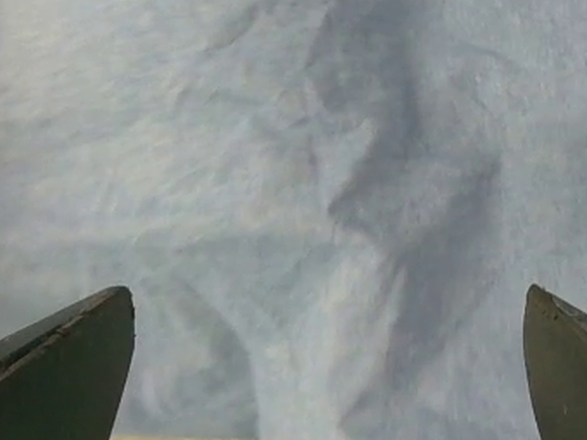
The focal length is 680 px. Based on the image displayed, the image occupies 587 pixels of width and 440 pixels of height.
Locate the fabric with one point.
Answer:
(387, 69)

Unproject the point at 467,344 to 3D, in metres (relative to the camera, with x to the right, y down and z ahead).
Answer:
(0.063, 0.045, 0.243)

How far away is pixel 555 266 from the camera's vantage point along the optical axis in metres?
0.24

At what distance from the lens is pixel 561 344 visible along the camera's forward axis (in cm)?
11.7

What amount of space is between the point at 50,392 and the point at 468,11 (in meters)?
0.20

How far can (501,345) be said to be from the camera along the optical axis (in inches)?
9.44

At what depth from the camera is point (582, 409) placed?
10.7cm

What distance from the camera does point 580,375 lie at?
107mm

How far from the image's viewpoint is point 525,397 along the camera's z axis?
23.6cm

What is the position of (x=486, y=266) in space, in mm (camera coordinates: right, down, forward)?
(71, 17, 244)

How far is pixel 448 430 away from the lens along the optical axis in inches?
9.54

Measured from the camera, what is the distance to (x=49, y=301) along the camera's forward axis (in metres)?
0.33
